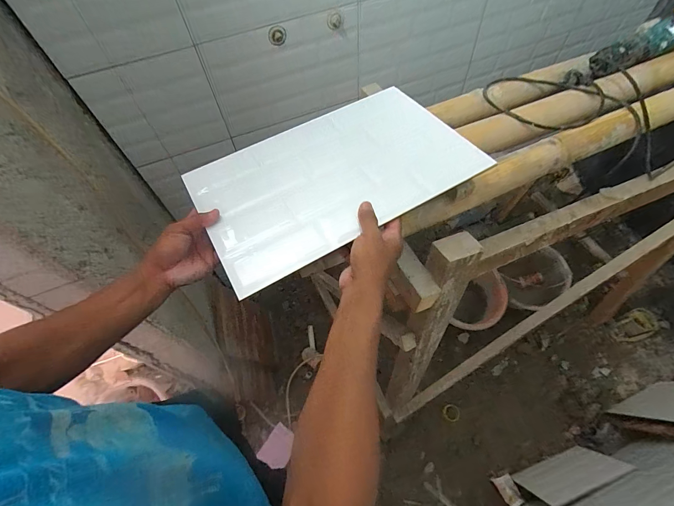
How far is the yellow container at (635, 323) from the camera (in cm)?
129.0
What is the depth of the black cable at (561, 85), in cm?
68.1
